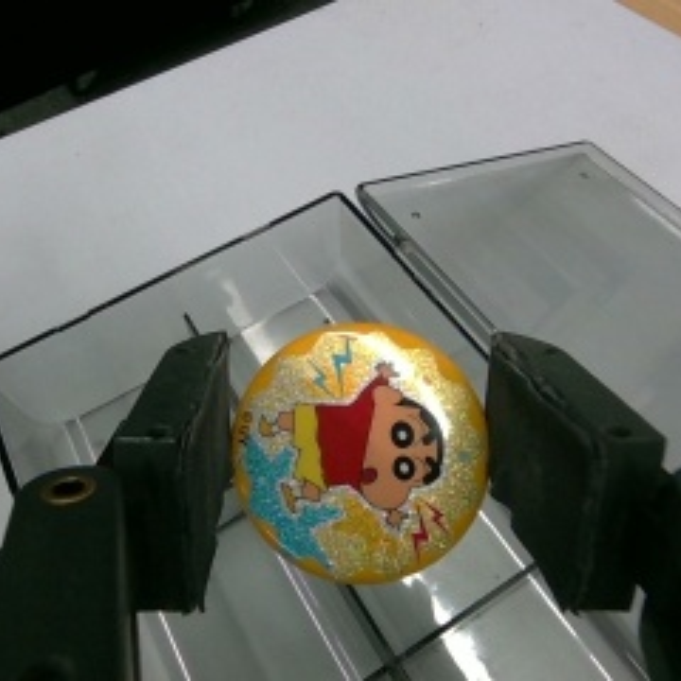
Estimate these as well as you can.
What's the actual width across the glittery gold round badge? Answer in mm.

36 mm.

